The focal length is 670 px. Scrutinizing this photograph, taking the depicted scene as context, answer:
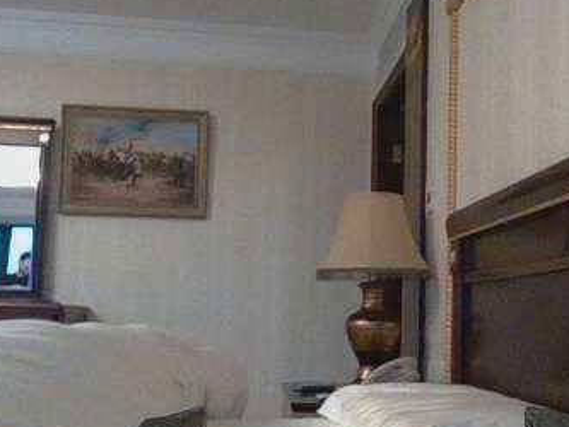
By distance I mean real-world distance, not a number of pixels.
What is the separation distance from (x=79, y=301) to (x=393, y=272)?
1954mm

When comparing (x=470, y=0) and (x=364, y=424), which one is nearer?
(x=364, y=424)

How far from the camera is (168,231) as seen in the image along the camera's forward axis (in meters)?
3.651

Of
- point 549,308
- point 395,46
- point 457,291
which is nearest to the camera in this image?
point 549,308

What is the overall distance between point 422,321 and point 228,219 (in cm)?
148.7

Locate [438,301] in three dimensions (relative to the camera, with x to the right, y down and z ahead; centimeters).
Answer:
(53.4, 30.6, 227.8)

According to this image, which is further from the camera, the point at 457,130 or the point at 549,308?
the point at 457,130

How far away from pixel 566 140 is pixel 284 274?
93.59 inches

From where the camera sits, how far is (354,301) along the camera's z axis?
364.9cm

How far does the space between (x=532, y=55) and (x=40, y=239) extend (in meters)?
2.757

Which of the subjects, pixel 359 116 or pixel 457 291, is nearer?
pixel 457 291

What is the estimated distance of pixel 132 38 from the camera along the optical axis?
12.434 feet

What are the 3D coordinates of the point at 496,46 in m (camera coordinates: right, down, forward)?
(0.598, -0.469, 1.884)

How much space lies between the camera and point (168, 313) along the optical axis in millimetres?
3585

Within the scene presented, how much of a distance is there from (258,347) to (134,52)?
1.743 meters

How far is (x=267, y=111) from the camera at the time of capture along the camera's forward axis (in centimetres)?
377.8

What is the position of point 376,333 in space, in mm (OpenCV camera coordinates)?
(328, 428, 2334)

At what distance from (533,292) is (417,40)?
61.70 inches

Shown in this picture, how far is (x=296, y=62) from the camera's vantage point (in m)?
3.829

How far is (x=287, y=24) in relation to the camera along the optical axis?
375.0 centimetres

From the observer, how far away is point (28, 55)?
3.744m

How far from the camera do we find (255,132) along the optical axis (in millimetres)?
3757

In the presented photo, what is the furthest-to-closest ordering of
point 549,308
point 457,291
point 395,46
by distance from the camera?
point 395,46 > point 457,291 > point 549,308
